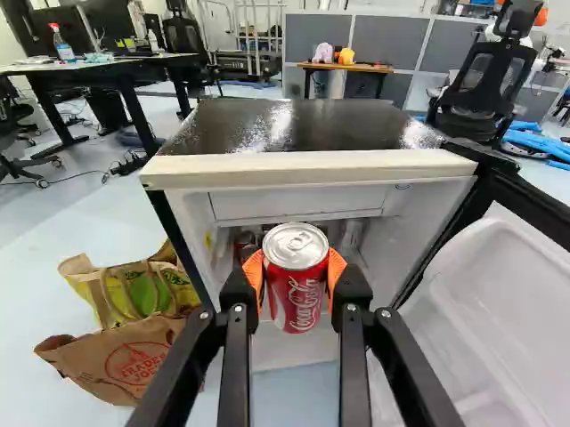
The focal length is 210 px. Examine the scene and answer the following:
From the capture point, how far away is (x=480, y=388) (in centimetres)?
27.0

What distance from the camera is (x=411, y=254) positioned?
16.74 inches

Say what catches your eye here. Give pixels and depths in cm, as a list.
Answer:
- fridge (277, 124): 39.0 cm
- can (296, 285): 17.5 cm

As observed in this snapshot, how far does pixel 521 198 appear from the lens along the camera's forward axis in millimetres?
246

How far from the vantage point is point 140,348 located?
1.975 ft

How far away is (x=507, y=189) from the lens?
259 mm

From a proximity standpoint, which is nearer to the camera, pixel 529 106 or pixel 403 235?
pixel 403 235

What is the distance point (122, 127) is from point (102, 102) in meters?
0.33

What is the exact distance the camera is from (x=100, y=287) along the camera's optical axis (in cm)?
77.7

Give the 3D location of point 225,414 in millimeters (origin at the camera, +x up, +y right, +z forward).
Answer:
(-72, -25, 78)

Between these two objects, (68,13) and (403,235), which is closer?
(403,235)

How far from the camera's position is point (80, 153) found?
2.14 meters

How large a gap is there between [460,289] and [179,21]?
3.03 meters

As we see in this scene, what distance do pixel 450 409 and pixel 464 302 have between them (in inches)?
11.43

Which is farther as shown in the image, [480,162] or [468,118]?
[468,118]

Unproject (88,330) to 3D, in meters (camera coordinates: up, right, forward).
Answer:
(-0.440, -0.835, 0.845)

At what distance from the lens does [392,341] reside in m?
0.11

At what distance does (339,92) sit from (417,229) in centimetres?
306.6
